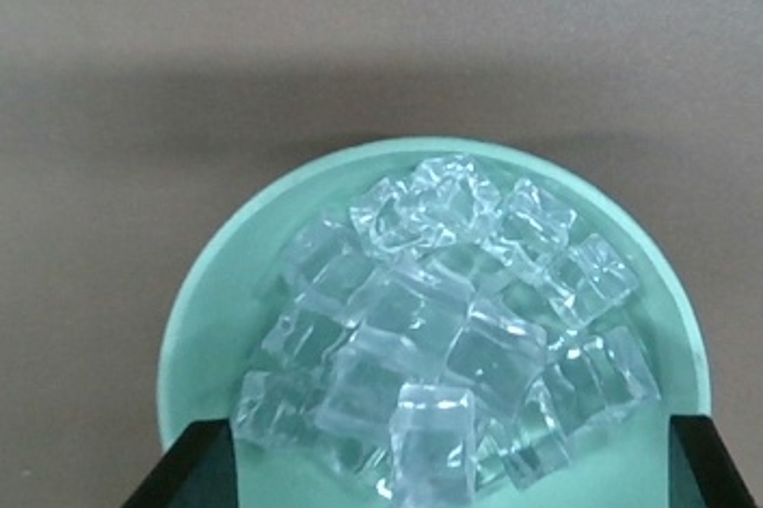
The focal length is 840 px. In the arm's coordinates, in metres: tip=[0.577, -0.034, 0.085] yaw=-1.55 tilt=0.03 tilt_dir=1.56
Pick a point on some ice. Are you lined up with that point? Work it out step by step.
Ice: at (439, 342)
Going straight down, the gripper lands at: (469, 335)
Error right in the picture ≈ -0.008 m
Error up in the picture ≈ -0.002 m
Picture right, in the arm's axes = (cos(yaw), sin(yaw)) = (cos(-1.55), sin(-1.55)) = (0.021, -1.000)
Picture up, in the arm's axes = (-sin(yaw), cos(yaw)) = (1.000, 0.021)
Move = error right · picture right + error up · picture up = -0.008 · (0.021, -1.000) + (-0.002) · (1.000, 0.021) = (-0.002, 0.008) m
New position = tip + move = (0.577, -0.034) + (-0.002, 0.008) = (0.575, -0.026) m
Distance to move = √((-0.002)² + 0.008²) = 0.008 m
Lined up (within 0.02 m)? 0.008 < 0.02, so yes
